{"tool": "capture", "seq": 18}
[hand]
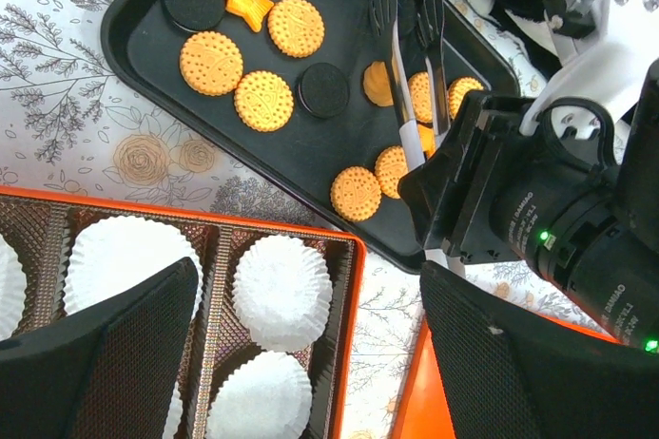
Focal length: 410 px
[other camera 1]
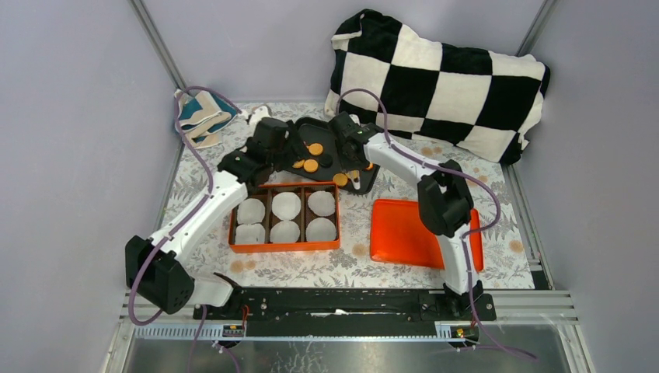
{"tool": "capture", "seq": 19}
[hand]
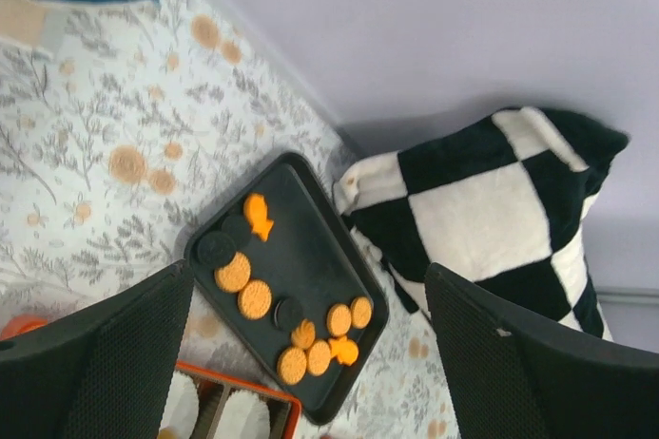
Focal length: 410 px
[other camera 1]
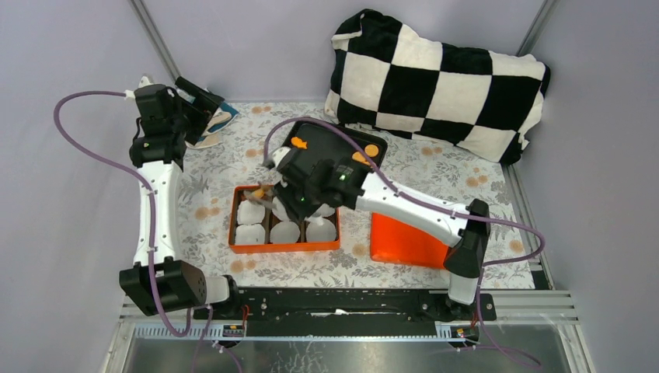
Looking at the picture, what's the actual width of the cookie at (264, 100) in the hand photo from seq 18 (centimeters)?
4.8 cm
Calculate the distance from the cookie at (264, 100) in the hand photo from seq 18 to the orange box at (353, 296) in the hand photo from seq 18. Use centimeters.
17.2 cm
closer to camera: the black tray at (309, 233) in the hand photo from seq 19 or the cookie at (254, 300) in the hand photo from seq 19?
The cookie
